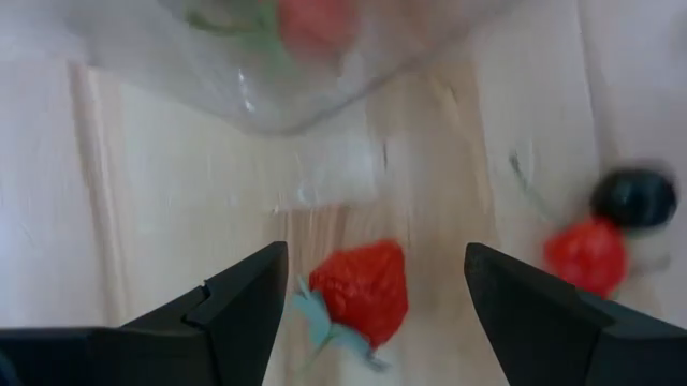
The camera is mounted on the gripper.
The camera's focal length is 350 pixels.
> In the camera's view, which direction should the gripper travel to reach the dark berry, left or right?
right
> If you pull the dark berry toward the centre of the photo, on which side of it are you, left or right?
left
